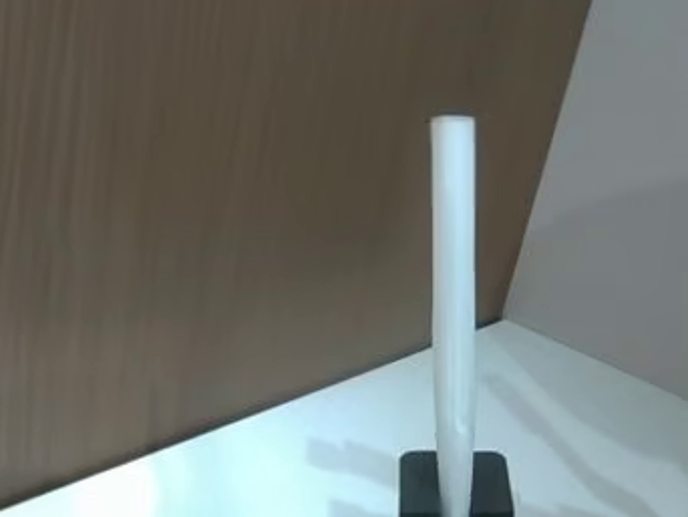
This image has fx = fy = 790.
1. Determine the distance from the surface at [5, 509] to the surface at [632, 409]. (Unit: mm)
551 millimeters
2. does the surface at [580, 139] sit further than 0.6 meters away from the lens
Yes
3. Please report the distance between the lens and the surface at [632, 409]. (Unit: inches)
29.0 inches
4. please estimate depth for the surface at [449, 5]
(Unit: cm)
59.7 centimeters
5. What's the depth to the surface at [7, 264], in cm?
39.4 centimeters
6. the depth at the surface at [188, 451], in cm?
52.2 centimeters
